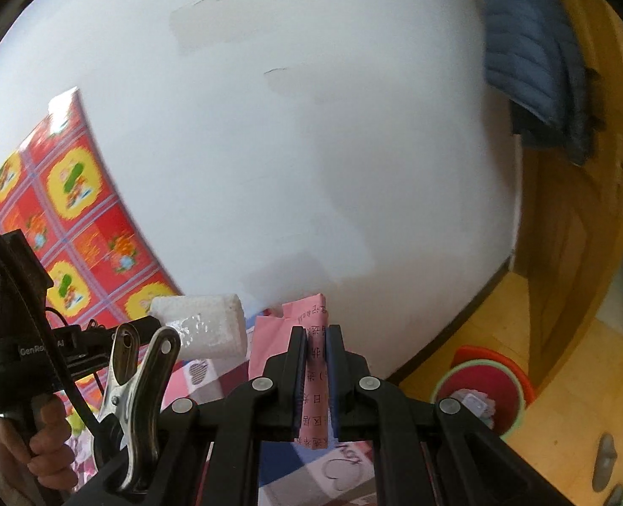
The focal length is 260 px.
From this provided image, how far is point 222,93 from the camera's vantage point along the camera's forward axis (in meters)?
0.376

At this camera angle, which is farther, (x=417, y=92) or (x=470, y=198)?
(x=470, y=198)

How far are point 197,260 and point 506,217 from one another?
1315 mm

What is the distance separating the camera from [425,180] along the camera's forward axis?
662 mm

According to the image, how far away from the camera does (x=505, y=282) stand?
120.2cm

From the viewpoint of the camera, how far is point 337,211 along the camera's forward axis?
571 millimetres

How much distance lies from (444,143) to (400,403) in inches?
30.85

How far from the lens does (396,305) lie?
2.611 feet

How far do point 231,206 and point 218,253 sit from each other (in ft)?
0.308

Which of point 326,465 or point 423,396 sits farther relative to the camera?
point 423,396

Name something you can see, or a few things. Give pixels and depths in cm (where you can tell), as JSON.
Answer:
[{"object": "folded pink printed paper", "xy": [314, 354], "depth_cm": 11.2}, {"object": "floor", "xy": [572, 363]}, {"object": "white tissue", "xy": [204, 329], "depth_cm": 16.8}]

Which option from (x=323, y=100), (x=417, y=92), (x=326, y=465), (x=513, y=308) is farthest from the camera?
(x=513, y=308)

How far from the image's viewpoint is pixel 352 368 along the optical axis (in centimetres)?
8.4

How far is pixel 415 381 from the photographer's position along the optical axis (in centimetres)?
100.1

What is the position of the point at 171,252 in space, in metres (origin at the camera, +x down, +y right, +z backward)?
(-0.003, -0.260, -0.438)

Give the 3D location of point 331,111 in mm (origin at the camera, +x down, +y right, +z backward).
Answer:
(-291, 40, -477)

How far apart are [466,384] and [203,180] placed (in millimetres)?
809

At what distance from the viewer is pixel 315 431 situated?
0.094 m
